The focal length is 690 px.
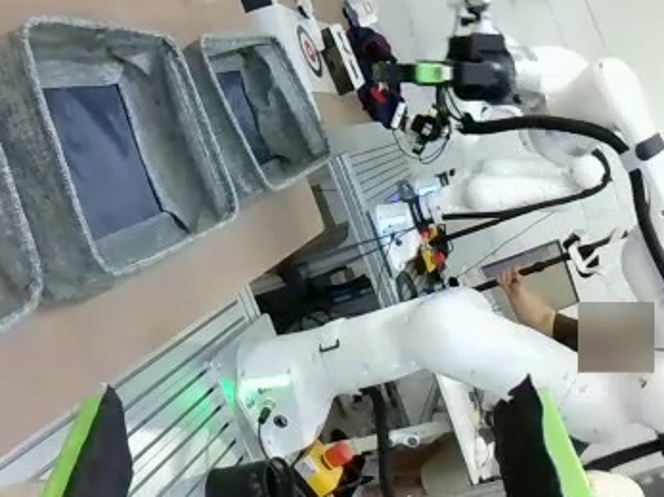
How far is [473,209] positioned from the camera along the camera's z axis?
207.2 centimetres

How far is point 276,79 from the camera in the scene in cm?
105.6

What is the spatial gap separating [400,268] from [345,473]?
1.040 metres

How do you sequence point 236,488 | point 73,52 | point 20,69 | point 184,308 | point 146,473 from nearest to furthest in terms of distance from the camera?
point 20,69 → point 73,52 → point 184,308 → point 146,473 → point 236,488

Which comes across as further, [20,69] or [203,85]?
[203,85]

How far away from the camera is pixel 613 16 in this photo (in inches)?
126.61

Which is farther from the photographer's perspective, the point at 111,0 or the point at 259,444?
the point at 259,444

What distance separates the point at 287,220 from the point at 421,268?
4.296 ft

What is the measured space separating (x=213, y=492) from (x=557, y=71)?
0.754 meters

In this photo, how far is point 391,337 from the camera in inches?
39.94

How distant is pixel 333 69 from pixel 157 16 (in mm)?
1398

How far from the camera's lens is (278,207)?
3.518 feet

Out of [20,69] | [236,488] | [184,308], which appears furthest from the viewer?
[236,488]

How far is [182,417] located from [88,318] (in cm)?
36.6

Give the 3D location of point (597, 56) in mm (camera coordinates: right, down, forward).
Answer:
(1373, -964, 3290)

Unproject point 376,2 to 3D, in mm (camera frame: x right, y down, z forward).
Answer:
(252, -1317, 3580)

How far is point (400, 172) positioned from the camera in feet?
8.652

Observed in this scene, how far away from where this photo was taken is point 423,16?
11.560 feet

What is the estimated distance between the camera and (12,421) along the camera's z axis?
472 millimetres

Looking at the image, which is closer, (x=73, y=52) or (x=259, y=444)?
(x=73, y=52)

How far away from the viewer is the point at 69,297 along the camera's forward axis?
54.1 centimetres

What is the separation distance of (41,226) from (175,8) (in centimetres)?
54.4

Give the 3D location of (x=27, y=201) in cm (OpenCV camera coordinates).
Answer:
(-23.6, -3.6, 50.4)
